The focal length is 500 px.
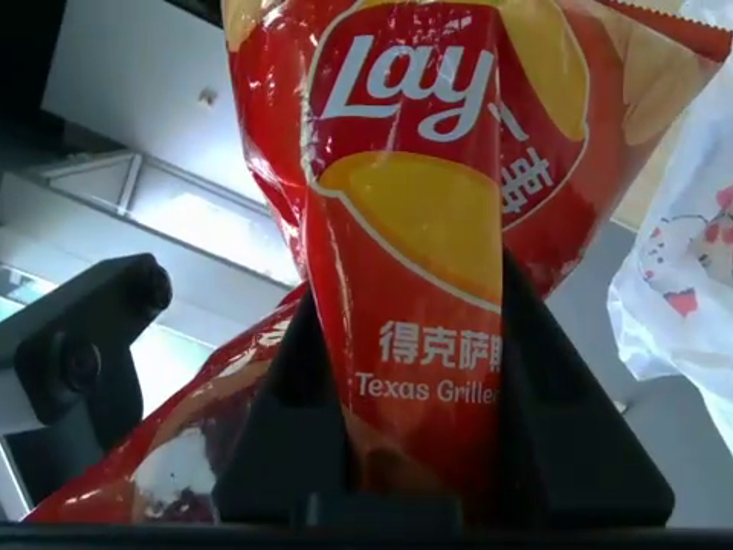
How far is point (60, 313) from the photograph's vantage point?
0.597 ft

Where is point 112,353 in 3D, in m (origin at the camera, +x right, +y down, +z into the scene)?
(-0.105, 0.033, 0.208)

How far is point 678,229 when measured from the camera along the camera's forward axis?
1.302ft

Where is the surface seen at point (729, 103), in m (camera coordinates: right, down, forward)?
(0.306, -0.145, 0.410)

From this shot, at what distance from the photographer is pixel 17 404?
6.09 inches

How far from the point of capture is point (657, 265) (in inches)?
15.32

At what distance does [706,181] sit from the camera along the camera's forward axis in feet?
1.33

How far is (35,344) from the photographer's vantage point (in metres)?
0.16

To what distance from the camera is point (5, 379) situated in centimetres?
15.2

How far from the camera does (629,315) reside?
1.221 ft

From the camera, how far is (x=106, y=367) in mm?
202
